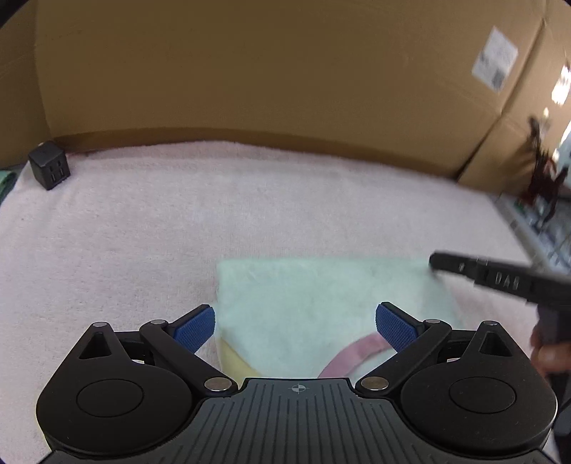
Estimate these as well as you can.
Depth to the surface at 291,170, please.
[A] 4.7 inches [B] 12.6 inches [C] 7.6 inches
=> B
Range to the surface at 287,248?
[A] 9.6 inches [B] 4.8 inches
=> A
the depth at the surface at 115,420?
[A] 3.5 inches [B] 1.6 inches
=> B
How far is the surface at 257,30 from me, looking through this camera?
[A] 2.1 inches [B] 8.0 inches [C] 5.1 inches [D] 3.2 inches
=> B
